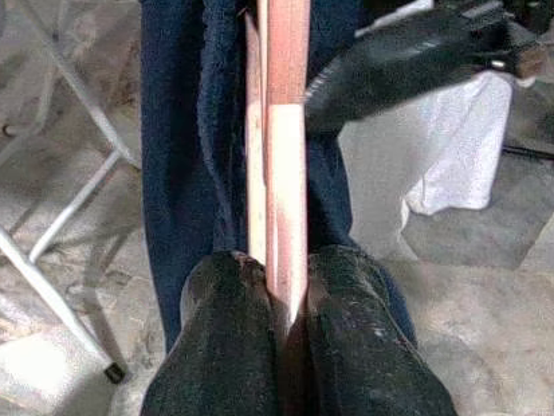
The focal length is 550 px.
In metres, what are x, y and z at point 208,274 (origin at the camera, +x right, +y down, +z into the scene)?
(-0.010, 0.010, 0.079)

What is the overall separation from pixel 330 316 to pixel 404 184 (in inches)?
39.11

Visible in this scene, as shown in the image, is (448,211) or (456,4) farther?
(448,211)

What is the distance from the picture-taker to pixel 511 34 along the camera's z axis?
17.9 cm

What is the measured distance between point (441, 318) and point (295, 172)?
3.260 ft

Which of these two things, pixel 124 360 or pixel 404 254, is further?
pixel 404 254

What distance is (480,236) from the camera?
117.2cm

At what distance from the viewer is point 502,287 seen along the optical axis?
1076mm

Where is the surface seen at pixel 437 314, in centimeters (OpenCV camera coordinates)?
(29.6, 19.9, 101.2)

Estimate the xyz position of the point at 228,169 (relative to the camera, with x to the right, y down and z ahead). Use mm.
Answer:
(-13, -10, 144)

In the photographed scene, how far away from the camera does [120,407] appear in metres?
0.83

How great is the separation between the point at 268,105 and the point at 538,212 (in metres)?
1.29

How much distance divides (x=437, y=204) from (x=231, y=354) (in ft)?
3.90

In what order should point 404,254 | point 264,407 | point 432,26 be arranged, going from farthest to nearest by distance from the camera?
point 404,254
point 432,26
point 264,407

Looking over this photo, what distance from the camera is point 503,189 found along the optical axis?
1.29 meters

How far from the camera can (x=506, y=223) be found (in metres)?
1.21

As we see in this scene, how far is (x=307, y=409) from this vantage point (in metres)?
0.07

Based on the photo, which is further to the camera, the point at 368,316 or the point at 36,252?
the point at 36,252

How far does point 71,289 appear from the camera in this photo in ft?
3.24

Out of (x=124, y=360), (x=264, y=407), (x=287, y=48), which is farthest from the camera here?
(x=124, y=360)

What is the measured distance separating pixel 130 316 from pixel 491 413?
0.63 m

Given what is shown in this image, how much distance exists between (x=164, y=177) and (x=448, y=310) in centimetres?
91.4

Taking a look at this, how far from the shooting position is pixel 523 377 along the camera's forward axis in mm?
936
